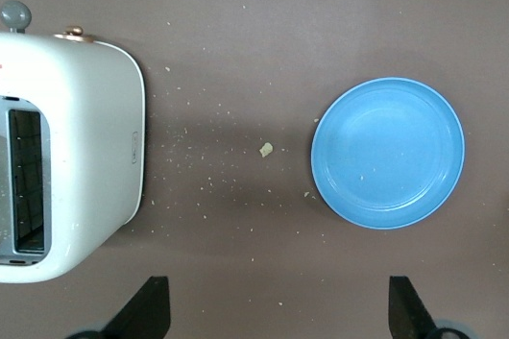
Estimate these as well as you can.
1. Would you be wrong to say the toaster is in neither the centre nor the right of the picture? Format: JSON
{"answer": "no"}
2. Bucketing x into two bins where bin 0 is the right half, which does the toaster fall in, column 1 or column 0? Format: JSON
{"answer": "column 1"}
